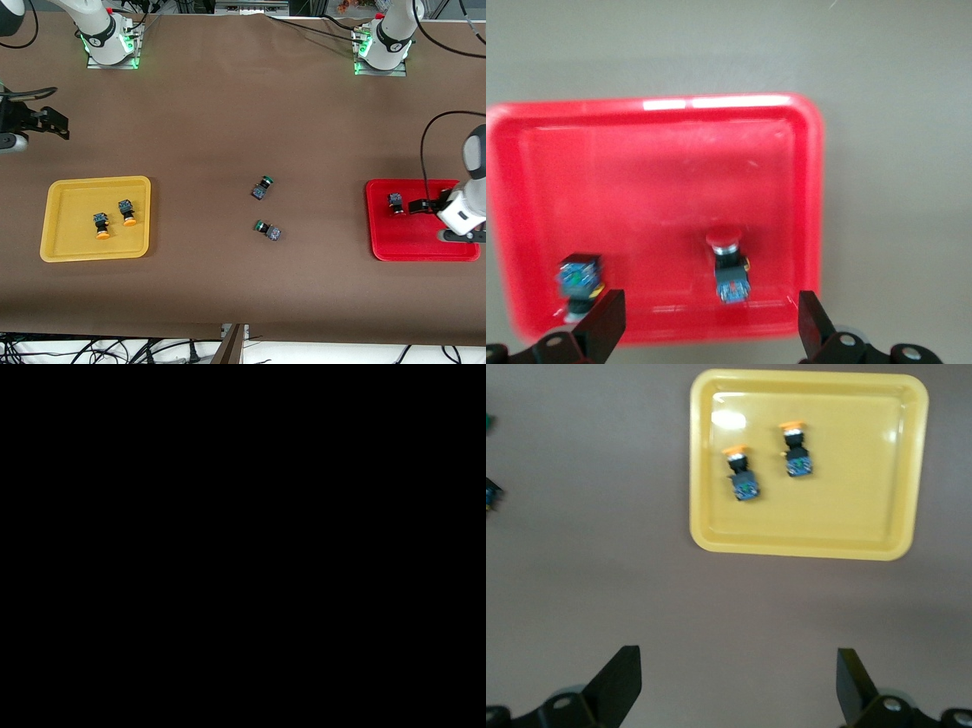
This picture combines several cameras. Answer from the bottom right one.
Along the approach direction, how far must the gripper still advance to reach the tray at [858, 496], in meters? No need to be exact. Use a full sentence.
Depth-wise, along the approach, the tray at [858, 496] lies in front of the fingers by 0.36 meters.
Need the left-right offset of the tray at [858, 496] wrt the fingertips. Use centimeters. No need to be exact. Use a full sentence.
The left-right offset of the tray at [858, 496] with respect to the end effector is 16 centimeters right.
